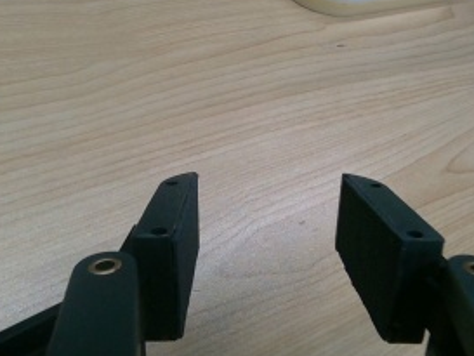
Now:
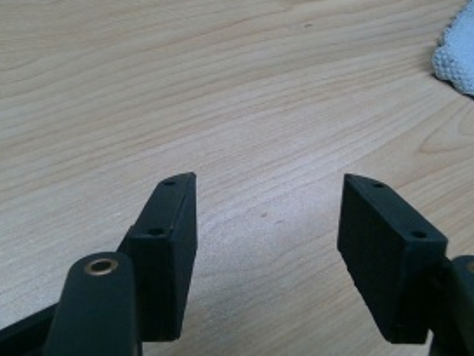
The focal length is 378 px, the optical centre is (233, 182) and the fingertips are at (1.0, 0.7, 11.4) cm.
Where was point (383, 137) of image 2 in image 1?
[412, 156]
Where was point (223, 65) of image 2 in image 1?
[261, 79]
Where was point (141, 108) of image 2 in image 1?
[186, 116]
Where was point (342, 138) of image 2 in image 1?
[374, 154]
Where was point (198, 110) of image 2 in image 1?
[239, 121]
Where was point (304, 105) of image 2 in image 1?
[338, 121]
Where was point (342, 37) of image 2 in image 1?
[373, 58]
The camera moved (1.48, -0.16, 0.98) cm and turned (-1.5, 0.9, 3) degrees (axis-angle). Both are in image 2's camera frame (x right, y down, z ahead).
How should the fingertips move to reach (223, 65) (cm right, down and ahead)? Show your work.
Match in image 1: (261, 79)
Lens distortion: small
With the camera's turn undone = (261, 79) rotated by (1.5, -0.9, -3) degrees = (250, 67)
Disparity in x = 250 - 223 = 27 px
Pixels from centre = 250 - 233 = 17 px
Depth = (focal length * move right - pixels from centre * move ahead) / disparity = (378 * 1.48 - 17 * 0.98) / 27 = (559.44 - 16.66) / 27 = 542.78 / 27 = 20.1 cm
Right of the camera = (x - centre x) * depth / focal length = (223 - 233) * 20.1 / 378 = -0.5 cm
Down from the camera = (y - centre y) * depth / focal length = (65 - 182) * 20.1 / 378 = -6.2 cm
From the fingertips = (right, down, depth) - fingertips = (-0.5, -6.2, 20.1) - (1.0, 0.7, 11.4) = (-1.5, -6.9, 8.7) cm
Would the fingertips close on that exact spot? no
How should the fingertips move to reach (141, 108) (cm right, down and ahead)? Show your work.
Match in image 1: (186, 116)
Lens distortion: small
With the camera's turn undone = (186, 116) rotated by (1.5, -0.9, -3) degrees = (176, 108)
Disparity in x = 176 - 141 = 35 px
Pixels from centre = 176 - 233 = -57 px
Depth = (focal length * move right - pixels from centre * move ahead) / disparity = (378 * 1.48 - (-57) * 0.98) / 35 = (559.44 - (-55.86)) / 35 = 615.3 / 35 = 17.6 cm
Right of the camera = (x - centre x) * depth / focal length = (141 - 233) * 17.6 / 378 = -4.3 cm
Down from the camera = (y - centre y) * depth / focal length = (108 - 182) * 17.6 / 378 = -3.4 cm
From the fingertips = (right, down, depth) - fingertips = (-4.3, -3.4, 17.6) - (1.0, 0.7, 11.4) = (-5.3, -4.1, 6.2) cm
Would the fingertips close on that exact spot? no
